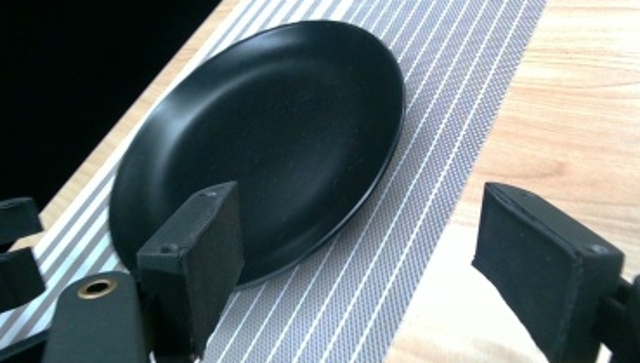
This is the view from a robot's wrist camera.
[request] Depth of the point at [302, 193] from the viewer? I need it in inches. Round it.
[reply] 9 in
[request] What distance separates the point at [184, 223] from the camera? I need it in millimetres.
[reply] 78 mm
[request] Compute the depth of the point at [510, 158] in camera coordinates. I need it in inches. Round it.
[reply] 7 in
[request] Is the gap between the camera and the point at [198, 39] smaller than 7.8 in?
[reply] no
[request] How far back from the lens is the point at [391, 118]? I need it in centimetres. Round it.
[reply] 20 cm
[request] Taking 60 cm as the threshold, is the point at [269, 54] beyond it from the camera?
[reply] no
